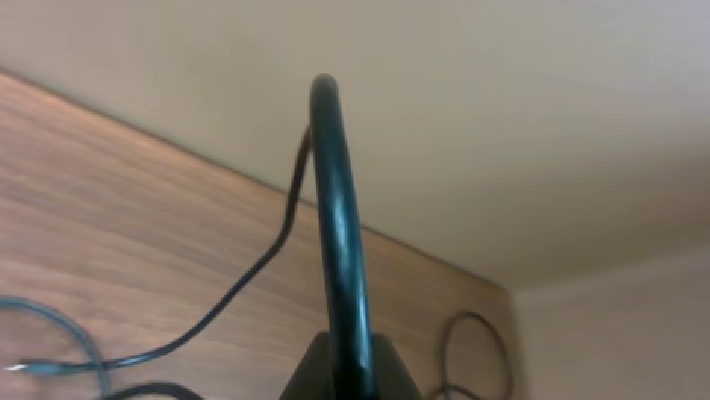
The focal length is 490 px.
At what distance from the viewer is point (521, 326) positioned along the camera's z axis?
33.17 inches

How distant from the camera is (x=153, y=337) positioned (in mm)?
388

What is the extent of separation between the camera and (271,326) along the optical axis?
1.556 feet

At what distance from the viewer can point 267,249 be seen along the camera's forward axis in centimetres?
50.1

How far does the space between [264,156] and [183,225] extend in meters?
0.103

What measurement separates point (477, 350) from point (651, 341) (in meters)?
0.244

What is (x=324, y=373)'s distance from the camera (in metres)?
0.075

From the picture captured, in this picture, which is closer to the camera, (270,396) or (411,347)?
(270,396)

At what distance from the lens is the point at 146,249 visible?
0.408 m

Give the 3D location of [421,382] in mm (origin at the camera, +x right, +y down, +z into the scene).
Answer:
(81, 221, 606)

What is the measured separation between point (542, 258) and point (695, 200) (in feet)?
0.695

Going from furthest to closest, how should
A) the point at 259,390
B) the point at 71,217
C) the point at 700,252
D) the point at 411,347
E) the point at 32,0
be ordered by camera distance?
the point at 700,252 > the point at 411,347 > the point at 259,390 > the point at 71,217 > the point at 32,0

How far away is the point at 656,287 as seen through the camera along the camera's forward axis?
2.365 ft

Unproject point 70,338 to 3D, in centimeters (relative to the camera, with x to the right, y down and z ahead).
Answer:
(-19.9, 9.7, 34.6)

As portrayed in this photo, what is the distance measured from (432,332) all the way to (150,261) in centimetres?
38.7

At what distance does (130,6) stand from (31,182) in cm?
15.1

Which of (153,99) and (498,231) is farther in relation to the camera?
(498,231)

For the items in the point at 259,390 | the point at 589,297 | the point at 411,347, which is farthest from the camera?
the point at 589,297

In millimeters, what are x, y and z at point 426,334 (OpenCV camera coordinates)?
(93, 173, 647)

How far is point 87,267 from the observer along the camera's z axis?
369 millimetres

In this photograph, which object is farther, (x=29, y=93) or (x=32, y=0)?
(x=29, y=93)

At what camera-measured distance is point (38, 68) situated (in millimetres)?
377

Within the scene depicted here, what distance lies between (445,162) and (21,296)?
0.377 meters
